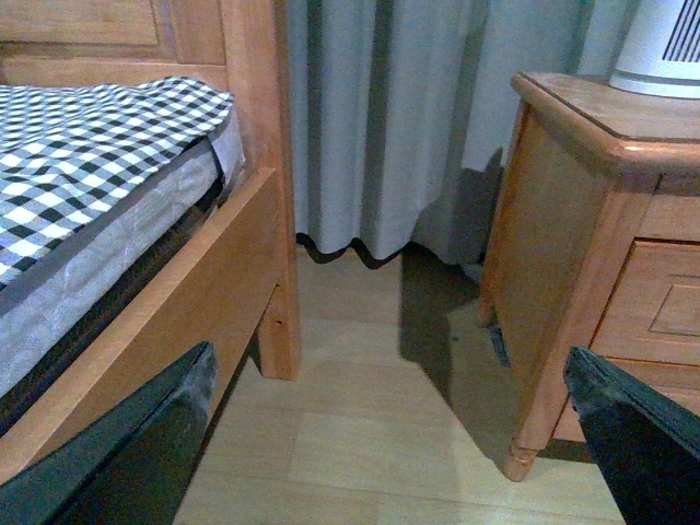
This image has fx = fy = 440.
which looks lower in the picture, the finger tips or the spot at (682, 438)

The spot at (682, 438)

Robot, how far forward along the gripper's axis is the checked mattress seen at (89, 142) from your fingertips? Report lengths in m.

~0.244 m

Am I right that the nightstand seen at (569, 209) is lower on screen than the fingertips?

No

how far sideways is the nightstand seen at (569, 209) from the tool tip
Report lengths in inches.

Right by 8.9 in

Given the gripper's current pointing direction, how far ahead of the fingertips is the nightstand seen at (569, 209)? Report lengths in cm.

~35.5 cm

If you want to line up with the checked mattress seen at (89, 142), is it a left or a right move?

Left

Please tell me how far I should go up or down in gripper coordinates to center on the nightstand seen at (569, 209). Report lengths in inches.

Down by 4.2 in

